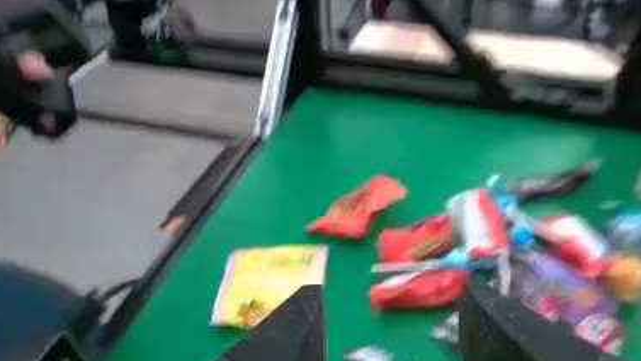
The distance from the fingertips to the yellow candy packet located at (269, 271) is 33 centimeters.
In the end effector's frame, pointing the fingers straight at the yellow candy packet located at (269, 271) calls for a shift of 7 centimeters left and 13 centimeters down.
